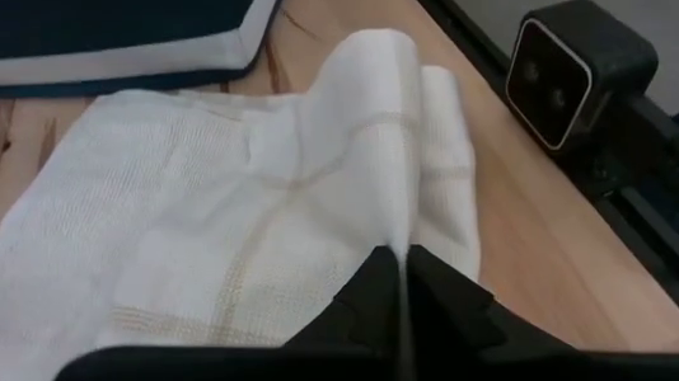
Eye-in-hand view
Question: Depth of the point at (x=546, y=150) from the viewer? Answer in mm.
Answer: 183 millimeters

Question: please estimate depth for the point at (x=265, y=62)
Answer in mm.
Answer: 263 millimeters

Question: distance camera the point at (x=65, y=140)
Answer in mm.
Answer: 218 millimeters

Question: how far is it the point at (x=62, y=380) to the point at (x=99, y=12)
Answer in mm.
Answer: 255 millimeters

Question: Roughly how much farther back than the point at (x=136, y=217) is the point at (x=99, y=12)? Answer in mm.
Answer: 42 millimeters

Question: Is it the point at (x=89, y=285) or the point at (x=62, y=380) that's farther from the camera?
Answer: The point at (x=89, y=285)

Question: In three-dimensional space, how far apart are the point at (x=89, y=285) and the point at (x=546, y=150)? Answer in mm.
Answer: 209 millimeters

